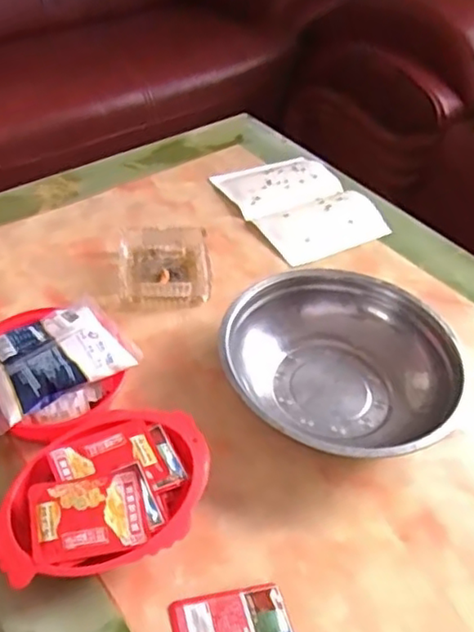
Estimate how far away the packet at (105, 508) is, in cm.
57.3
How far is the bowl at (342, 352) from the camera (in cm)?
71.8
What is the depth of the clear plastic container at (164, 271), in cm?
86.2
